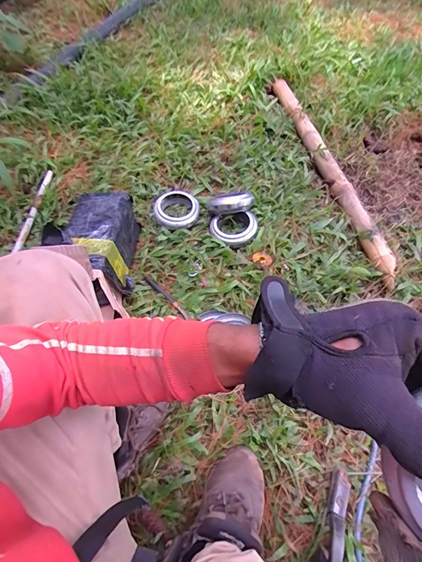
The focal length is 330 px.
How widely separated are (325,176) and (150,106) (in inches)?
28.43

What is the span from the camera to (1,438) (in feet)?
1.088

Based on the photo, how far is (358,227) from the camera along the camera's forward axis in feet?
2.938

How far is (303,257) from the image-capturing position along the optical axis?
0.856 meters

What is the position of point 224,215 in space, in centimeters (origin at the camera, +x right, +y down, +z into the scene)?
(3.9, -18.5, 93.0)

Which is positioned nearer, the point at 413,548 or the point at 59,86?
the point at 413,548

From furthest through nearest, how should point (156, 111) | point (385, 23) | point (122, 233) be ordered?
point (385, 23), point (156, 111), point (122, 233)

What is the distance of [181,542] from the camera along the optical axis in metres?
0.481

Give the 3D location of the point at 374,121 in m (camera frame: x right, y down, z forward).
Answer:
(0.586, -0.572, 1.171)

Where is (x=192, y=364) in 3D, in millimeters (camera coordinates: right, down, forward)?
(-16, 70, 272)

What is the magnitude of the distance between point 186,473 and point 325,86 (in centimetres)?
135.6

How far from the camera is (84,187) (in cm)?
105.0

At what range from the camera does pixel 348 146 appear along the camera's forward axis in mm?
1110

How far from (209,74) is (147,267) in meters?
0.951

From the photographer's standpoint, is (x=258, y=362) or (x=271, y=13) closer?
(x=258, y=362)

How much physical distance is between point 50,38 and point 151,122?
1.075 m

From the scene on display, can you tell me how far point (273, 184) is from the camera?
0.998 meters

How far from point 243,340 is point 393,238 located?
83.1 cm

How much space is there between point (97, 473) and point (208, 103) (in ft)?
4.110

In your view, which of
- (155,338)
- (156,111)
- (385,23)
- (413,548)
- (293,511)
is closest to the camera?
(413,548)

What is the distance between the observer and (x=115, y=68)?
150.6 cm

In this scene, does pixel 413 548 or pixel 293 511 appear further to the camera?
pixel 293 511

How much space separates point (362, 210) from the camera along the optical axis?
917mm
